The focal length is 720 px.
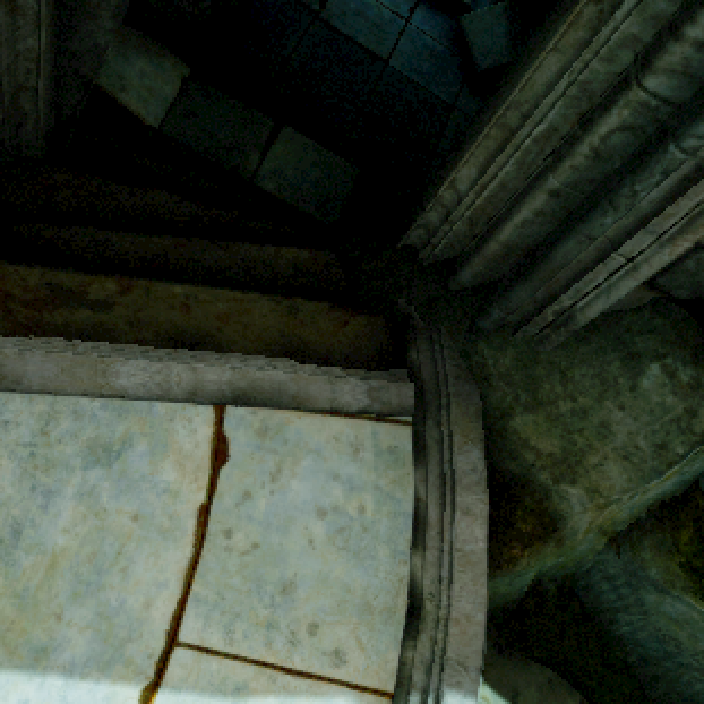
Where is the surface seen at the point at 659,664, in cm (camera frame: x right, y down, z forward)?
(234, 238, 509)

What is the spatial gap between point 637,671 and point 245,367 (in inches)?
148

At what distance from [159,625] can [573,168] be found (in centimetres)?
319

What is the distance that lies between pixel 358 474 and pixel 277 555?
2.37 ft

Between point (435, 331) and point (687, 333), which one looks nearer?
point (687, 333)

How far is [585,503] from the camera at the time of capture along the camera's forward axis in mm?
4558

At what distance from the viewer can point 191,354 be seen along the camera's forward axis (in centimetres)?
450

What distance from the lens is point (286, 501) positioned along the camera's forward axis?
4.21 m

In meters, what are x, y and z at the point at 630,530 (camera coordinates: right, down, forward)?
(1.99, 1.28, 4.86)

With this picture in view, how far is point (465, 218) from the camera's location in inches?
181

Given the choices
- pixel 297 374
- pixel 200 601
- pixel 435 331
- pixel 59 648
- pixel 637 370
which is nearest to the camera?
pixel 59 648

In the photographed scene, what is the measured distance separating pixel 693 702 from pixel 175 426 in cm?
426

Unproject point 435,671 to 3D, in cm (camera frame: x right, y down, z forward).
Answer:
(49, 181, 393)

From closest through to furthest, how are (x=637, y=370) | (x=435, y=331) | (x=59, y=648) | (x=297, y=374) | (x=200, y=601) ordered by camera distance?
(x=59, y=648)
(x=200, y=601)
(x=637, y=370)
(x=297, y=374)
(x=435, y=331)

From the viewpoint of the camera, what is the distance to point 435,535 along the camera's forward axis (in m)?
4.36

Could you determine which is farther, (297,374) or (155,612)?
(297,374)

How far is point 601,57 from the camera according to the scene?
3.50m

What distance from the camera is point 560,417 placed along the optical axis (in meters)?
4.54

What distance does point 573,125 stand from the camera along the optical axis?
385 centimetres

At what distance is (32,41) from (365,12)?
4.44 metres

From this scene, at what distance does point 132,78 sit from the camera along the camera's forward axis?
6.07 metres

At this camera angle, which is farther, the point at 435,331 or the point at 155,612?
the point at 435,331

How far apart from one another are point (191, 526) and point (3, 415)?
1.09m
